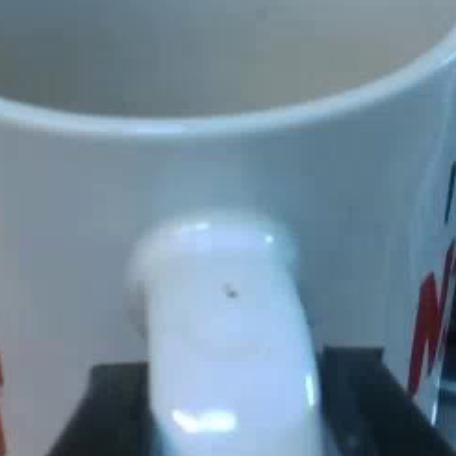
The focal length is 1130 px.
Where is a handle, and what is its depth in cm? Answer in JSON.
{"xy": [234, 375], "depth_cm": 10.1}
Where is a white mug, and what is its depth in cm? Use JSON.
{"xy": [180, 82], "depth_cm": 19.5}
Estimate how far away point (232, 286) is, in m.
0.112
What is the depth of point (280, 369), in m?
0.102
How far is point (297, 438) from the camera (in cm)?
9.8
